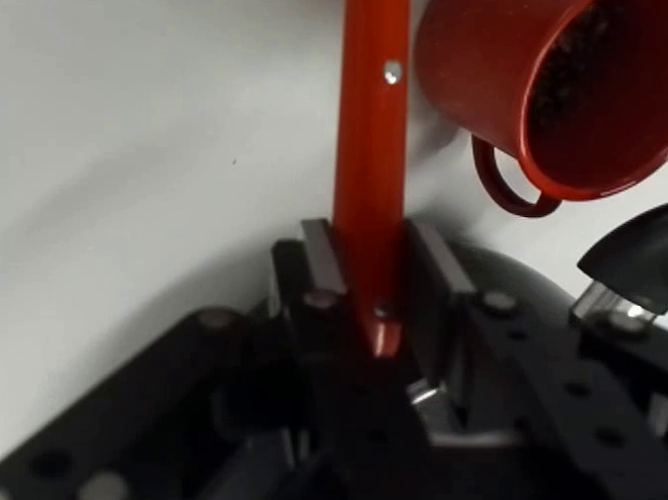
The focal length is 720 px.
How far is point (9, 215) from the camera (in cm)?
29.7
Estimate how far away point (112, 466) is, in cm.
8.8
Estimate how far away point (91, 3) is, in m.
0.273
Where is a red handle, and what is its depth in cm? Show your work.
Pixel: (376, 0)
Endpoints: (335, 163), (403, 165)
Span in the image = √((403 − 335)² + (165 − 163)²) = 68 px
Physical span ≈ 1.5 cm
Depth = focal length × physical span / span in the image = 720 × 1.5 / 68 = 15.9 cm
